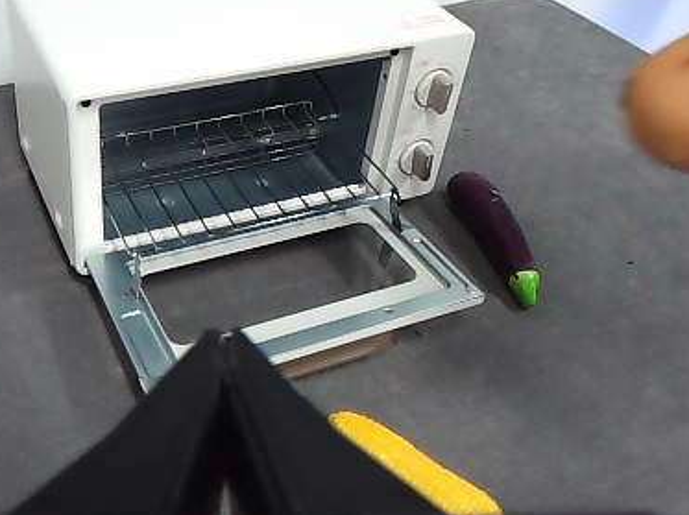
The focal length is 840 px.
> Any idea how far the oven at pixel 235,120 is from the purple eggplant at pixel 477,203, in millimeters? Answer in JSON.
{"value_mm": 251}
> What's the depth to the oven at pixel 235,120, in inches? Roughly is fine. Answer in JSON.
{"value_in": 34}
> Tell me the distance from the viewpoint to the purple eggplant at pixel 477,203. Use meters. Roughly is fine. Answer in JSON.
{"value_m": 0.80}
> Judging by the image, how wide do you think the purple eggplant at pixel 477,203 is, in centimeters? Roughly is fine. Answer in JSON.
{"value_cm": 4}
